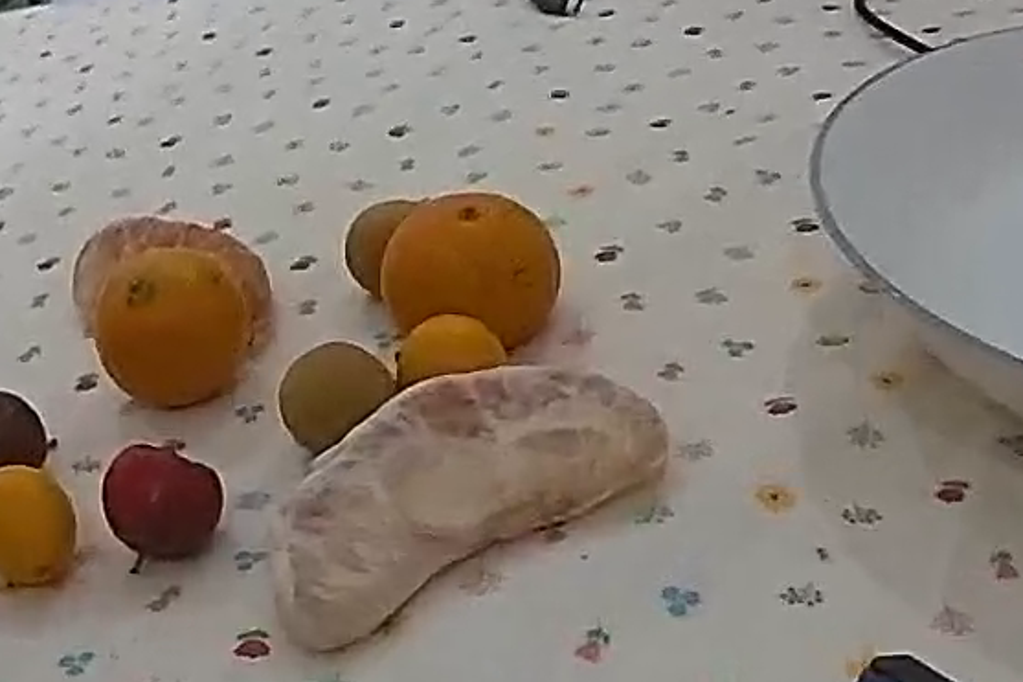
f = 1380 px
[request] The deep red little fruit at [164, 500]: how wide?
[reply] That'd be about 1.0 inches.
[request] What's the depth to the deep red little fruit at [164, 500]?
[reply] Looks like 11.1 inches.
